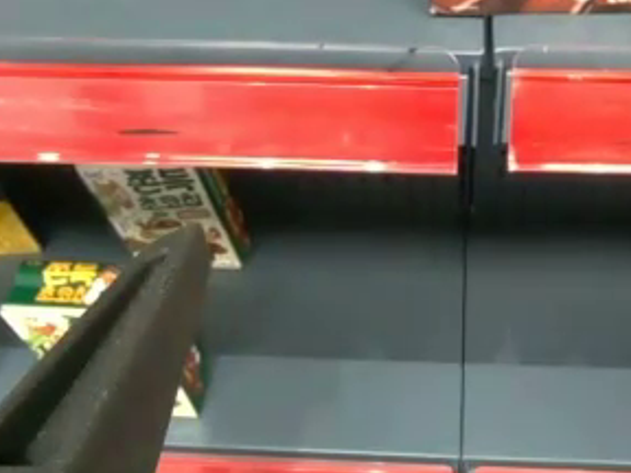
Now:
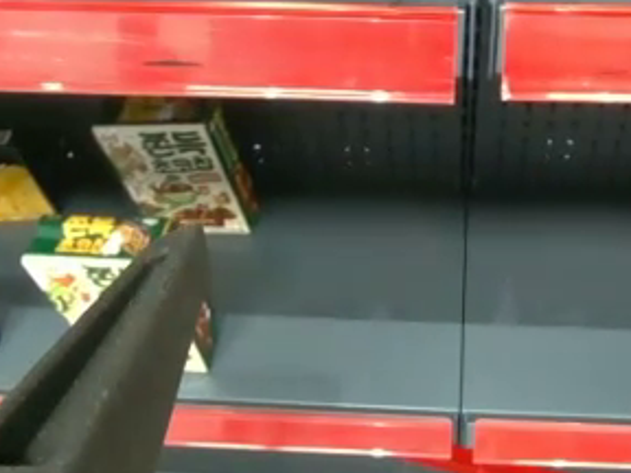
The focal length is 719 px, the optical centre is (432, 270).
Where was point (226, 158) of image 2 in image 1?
[216, 194]
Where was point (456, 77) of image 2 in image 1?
[459, 146]
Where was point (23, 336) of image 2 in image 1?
[4, 378]
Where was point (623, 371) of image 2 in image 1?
[629, 413]
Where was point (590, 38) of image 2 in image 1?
[604, 105]
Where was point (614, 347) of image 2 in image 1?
[620, 388]
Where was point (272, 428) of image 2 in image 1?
out of view
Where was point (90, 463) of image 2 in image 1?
on the gripper
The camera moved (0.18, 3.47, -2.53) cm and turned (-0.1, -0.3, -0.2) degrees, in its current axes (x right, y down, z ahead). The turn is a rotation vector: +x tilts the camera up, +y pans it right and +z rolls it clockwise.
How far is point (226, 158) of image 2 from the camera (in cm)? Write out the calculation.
In image 1: (216, 194)
Lens distortion: small
With the camera's turn undone = (216, 194) rotated by (0.1, 0.3, 0.2) degrees = (220, 192)
Parallax in y = 192 − 158 = 34 px
Pixels from centre = 192 − 270 = -78 px
Depth = (focal length × move down − pixels from centre × move ahead) ÷ parallax = (719 × 3.47 − (-78) × (-2.53)) ÷ 34 = (2494.93 − 197.34) ÷ 34 = 2297.59 ÷ 34 = 67.6 cm
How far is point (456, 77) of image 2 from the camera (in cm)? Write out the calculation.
In image 1: (459, 146)
Lens distortion: small
With the camera's turn undone = (459, 146) rotated by (0.1, 0.3, 0.2) degrees = (463, 145)
Parallax in y = 145 − 77 = 68 px
Pixels from centre = 145 − 270 = -125 px
Depth = (focal length × move down − pixels from centre × move ahead) ÷ parallax = (719 × 3.47 − (-125) × (-2.53)) ÷ 68 = (2494.93 − 316.25) ÷ 68 = 2178.68 ÷ 68 = 32.0 cm
